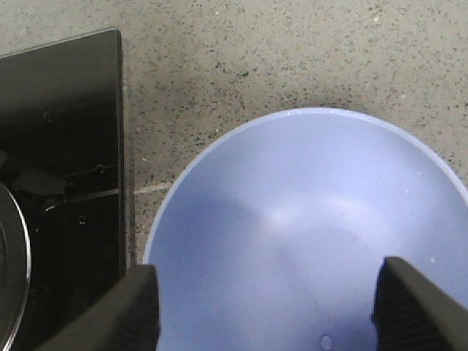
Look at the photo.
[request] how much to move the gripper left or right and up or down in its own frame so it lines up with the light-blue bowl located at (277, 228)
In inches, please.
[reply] Go 0.2in to the right and 2.5in down.
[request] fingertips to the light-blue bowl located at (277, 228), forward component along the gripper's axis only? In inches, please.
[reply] Roughly 6.0in ahead of the tips.
